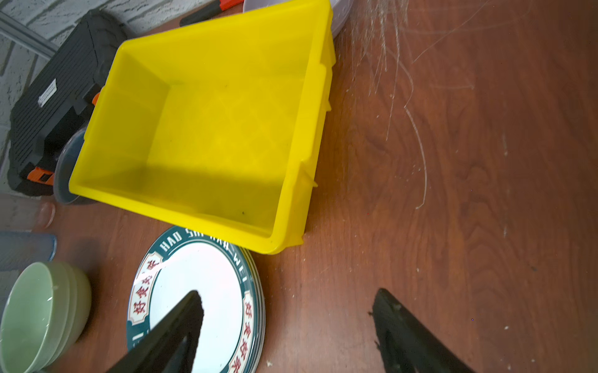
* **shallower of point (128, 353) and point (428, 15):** point (128, 353)
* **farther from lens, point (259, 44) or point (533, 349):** point (259, 44)
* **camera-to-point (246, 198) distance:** 303 mm
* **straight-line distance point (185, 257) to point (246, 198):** 114 mm
